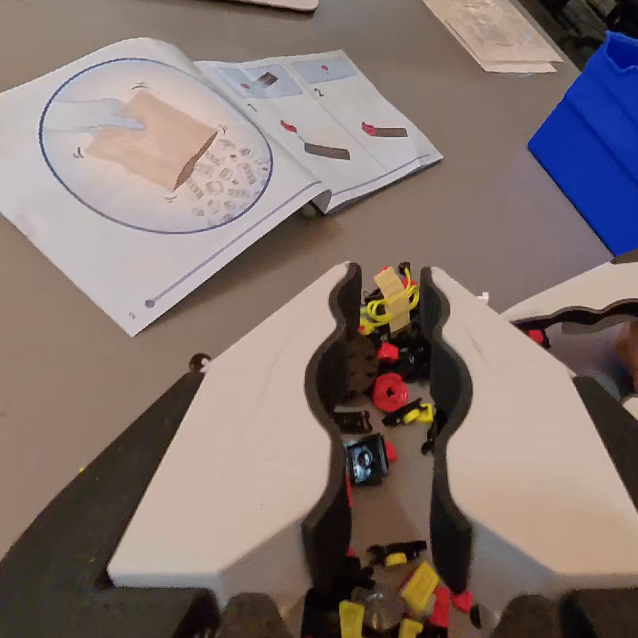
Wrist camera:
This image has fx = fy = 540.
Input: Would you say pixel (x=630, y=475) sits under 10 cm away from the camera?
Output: yes
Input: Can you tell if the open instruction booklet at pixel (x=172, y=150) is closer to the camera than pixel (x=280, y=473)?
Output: no
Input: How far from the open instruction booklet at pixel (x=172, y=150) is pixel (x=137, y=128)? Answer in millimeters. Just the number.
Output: 15
